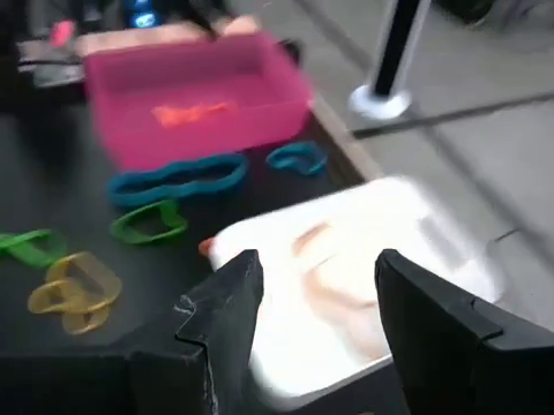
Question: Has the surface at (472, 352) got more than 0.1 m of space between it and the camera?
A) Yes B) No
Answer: B) No

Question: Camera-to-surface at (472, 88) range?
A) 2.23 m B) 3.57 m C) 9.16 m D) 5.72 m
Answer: A) 2.23 m

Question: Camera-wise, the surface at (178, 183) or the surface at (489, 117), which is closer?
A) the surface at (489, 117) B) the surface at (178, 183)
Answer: B) the surface at (178, 183)

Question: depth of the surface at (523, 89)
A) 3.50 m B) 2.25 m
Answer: B) 2.25 m

